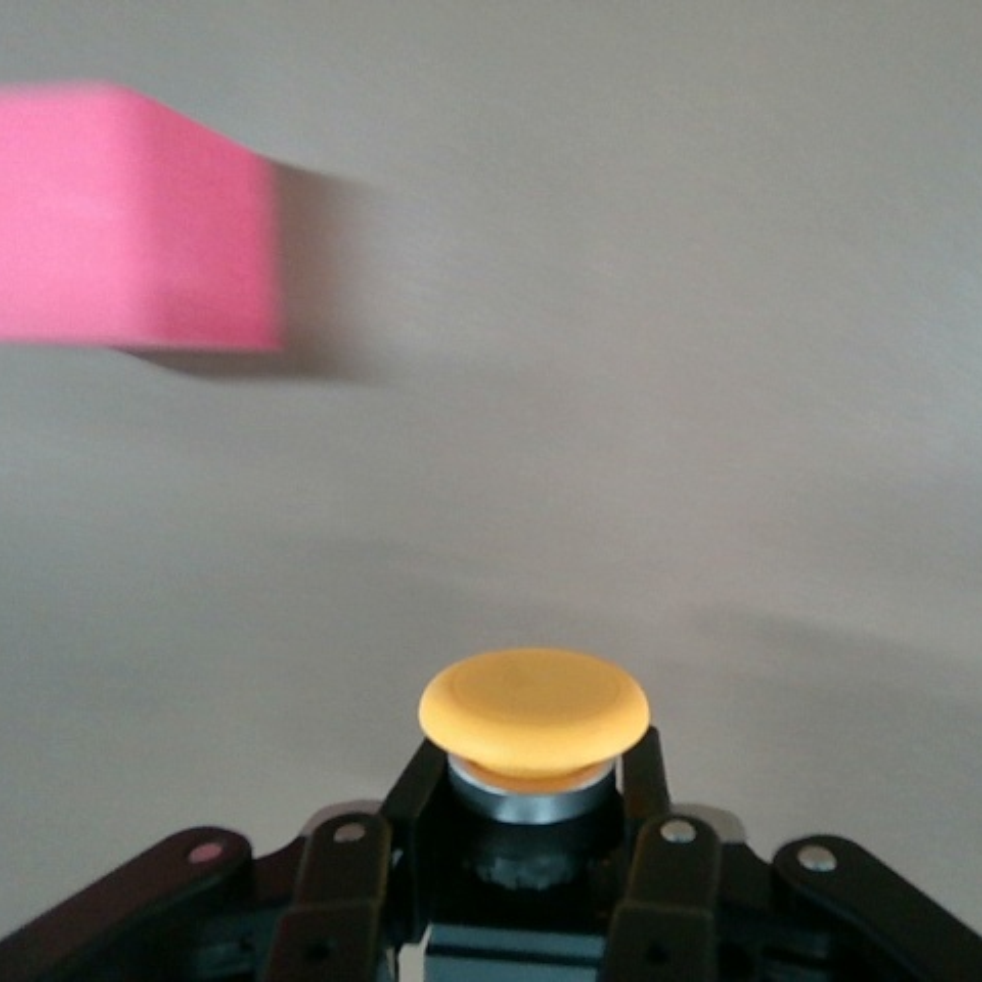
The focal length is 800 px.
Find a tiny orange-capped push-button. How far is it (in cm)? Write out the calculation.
Pixel: (530, 721)
Edge pixels: (420, 721), (649, 721)
Span in pixels = 649 − 420 = 229 px
Actual span ≈ 3.7 cm
Distance from the camera = focal length × actual span / span in pixels = 800 × 3.7 / 229 = 12.9 cm
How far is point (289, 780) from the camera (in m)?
0.27
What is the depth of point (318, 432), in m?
0.25
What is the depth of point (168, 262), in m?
0.20
